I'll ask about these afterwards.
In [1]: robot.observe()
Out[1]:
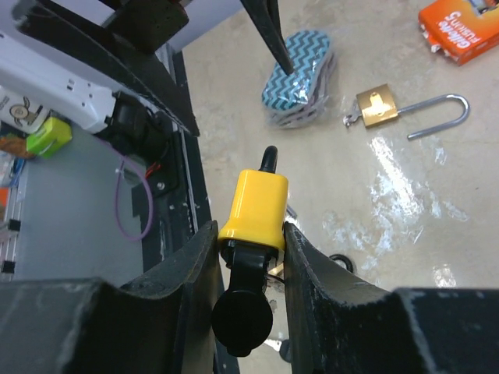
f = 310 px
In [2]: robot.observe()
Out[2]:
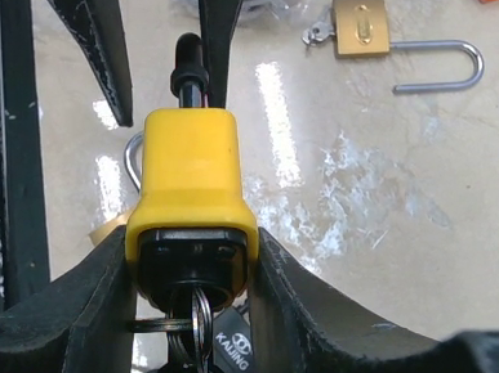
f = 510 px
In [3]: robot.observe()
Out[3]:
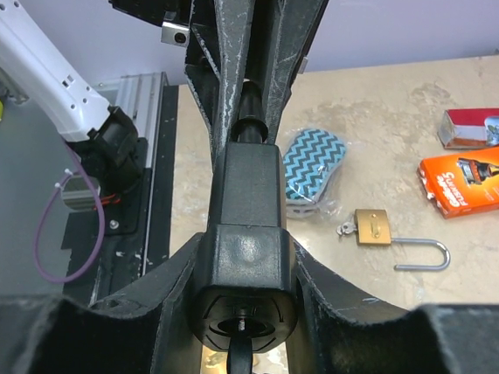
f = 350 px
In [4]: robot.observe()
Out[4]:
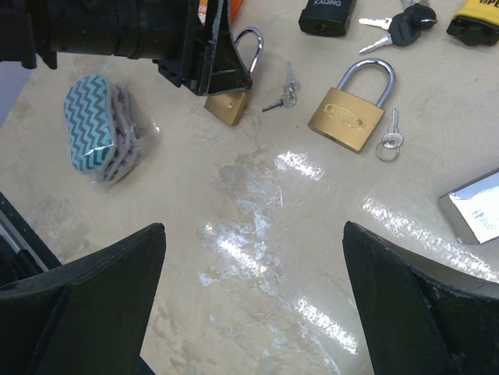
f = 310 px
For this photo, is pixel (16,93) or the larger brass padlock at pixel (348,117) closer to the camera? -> The larger brass padlock at pixel (348,117).
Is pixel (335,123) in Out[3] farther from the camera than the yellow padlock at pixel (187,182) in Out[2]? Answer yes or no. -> Yes.
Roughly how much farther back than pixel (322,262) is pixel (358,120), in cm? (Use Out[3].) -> 15.7 cm.
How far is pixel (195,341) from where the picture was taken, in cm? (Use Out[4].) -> 37.6 cm.
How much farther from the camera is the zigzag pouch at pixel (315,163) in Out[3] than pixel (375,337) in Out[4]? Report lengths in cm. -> 41.4 cm.
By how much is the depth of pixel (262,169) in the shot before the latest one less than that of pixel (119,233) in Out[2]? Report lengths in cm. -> 2.9 cm.
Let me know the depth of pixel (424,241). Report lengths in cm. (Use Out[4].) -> 29.9 cm.
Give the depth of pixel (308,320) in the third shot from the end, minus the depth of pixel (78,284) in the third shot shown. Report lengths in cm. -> -40.4 cm.
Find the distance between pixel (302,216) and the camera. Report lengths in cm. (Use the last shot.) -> 34.9 cm.
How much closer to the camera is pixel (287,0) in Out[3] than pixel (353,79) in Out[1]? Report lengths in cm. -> 34.8 cm.
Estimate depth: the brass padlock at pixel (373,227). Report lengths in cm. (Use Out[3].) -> 50.1 cm.
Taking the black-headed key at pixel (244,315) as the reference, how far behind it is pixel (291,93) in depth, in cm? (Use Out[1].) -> 34.2 cm.
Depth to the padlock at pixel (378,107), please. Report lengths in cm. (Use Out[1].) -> 43.2 cm.
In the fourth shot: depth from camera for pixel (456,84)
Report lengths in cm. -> 30.8 cm.
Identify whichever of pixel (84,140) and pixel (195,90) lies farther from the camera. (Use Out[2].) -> Pixel (84,140).
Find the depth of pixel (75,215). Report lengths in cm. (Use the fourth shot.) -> 48.8 cm.
